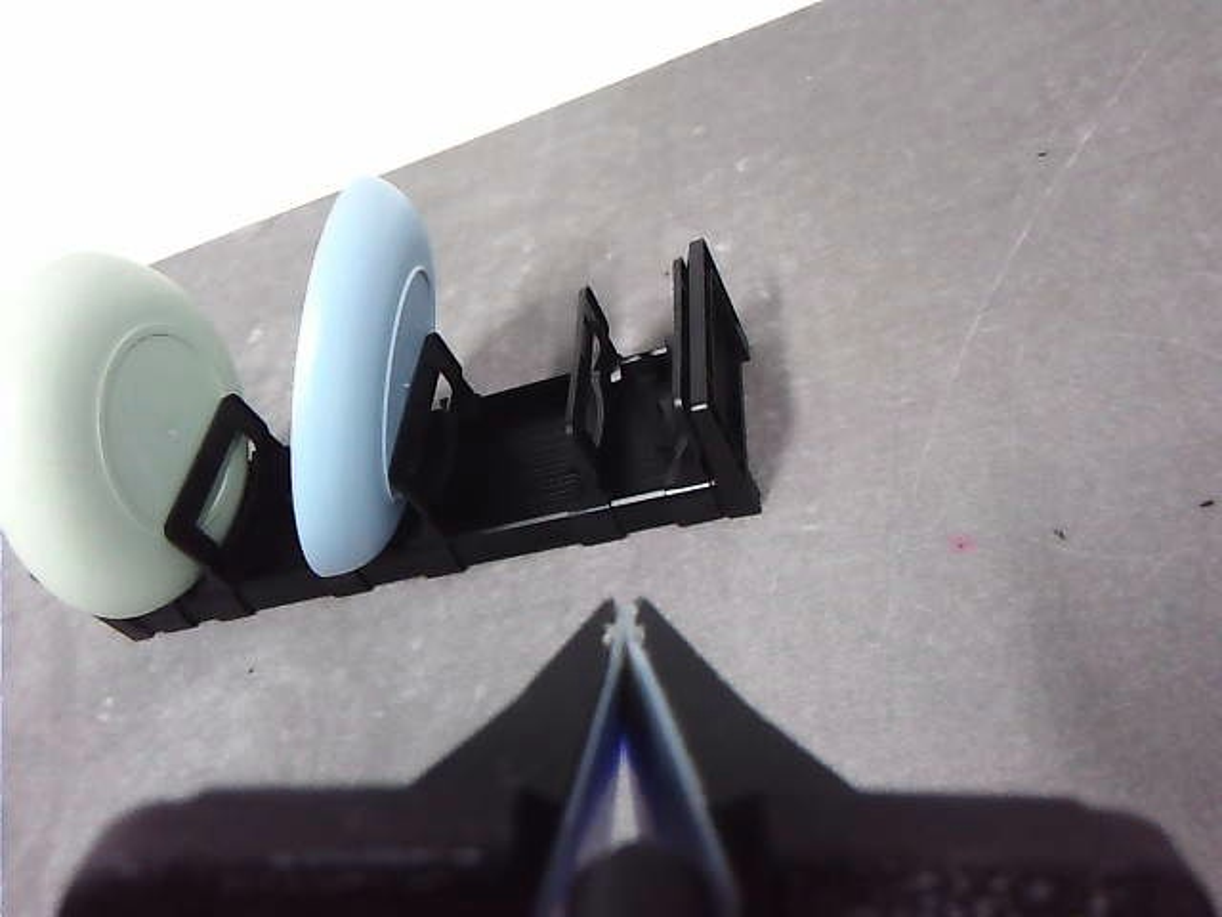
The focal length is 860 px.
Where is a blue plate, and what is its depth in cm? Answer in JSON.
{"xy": [371, 310], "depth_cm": 35.6}
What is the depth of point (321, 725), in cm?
43.3
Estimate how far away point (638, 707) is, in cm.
10.6
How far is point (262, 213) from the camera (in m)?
0.868
